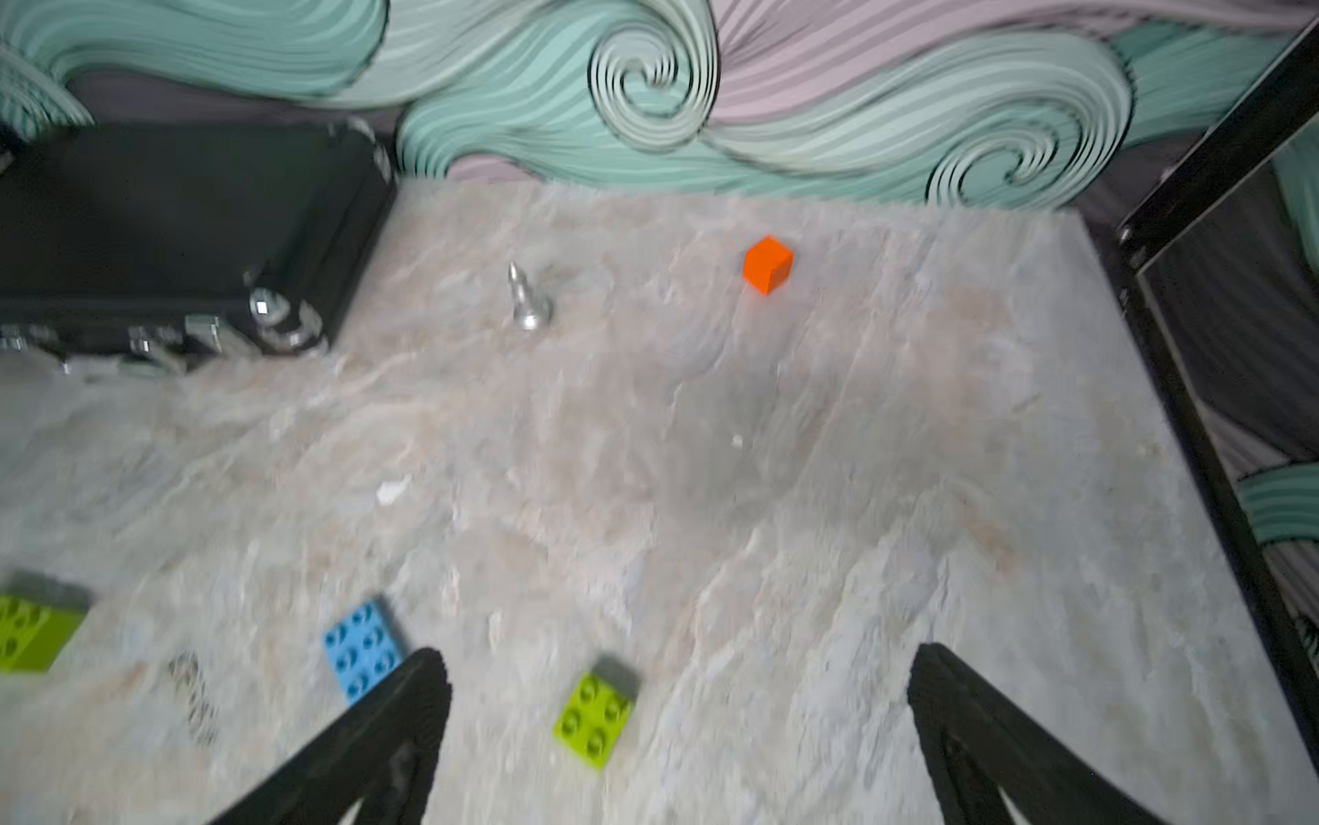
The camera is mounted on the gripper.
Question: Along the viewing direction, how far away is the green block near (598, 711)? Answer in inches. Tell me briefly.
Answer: The green block near (598, 711) has a depth from the camera of 10.0 inches.

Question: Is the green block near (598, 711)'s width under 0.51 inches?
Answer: No.

